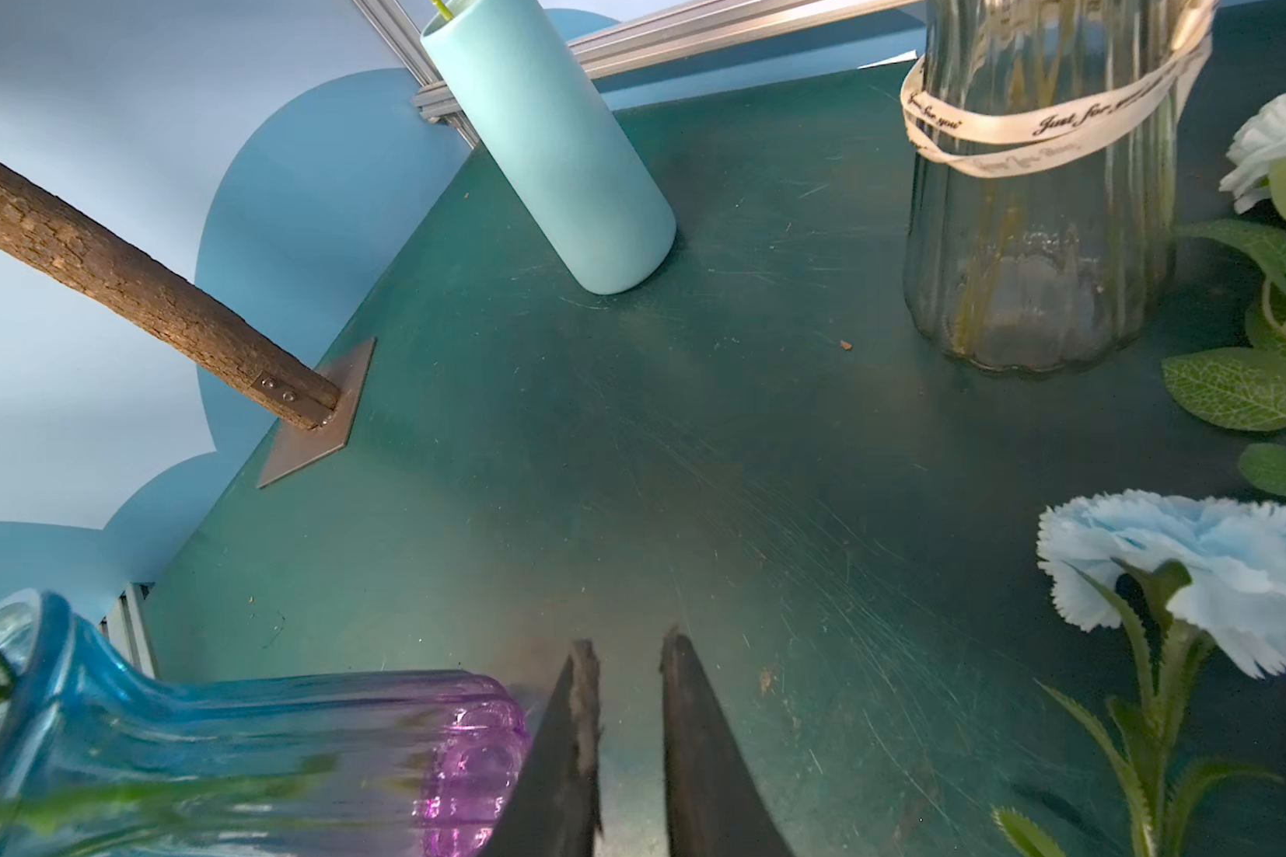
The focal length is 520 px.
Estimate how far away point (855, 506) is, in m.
0.271
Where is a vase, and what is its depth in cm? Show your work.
Pixel: (522, 88)
Endpoints: (501, 167), (603, 100)
Size in pixels = sqrt((603 - 501)^2 + (167 - 100)^2) = 122 px
True size: about 8.2 cm
Distance = focal length * true size / size in pixels = 520 * 8.2 / 122 = 35.0 cm
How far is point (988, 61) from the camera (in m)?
0.168
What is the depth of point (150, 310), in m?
0.467
